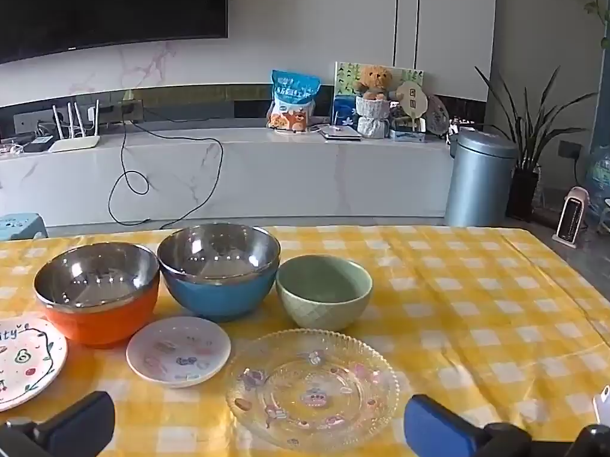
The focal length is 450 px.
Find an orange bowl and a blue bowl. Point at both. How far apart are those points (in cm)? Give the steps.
Orange bowl: at (105, 328), depth: about 37.2 cm
Blue bowl: at (209, 300), depth: about 40.9 cm
Gap in the image plane: about 9.0 cm
Depth gap = 40.9 - 37.2 = 3.7 cm
Distance = sqrt(gap in the image plane^2 + depth gap^2) = sqrt(9.0^2 + 3.7^2) = 9.7 cm
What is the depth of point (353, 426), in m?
0.332
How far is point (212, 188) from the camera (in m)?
1.559
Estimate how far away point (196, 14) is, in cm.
136.2
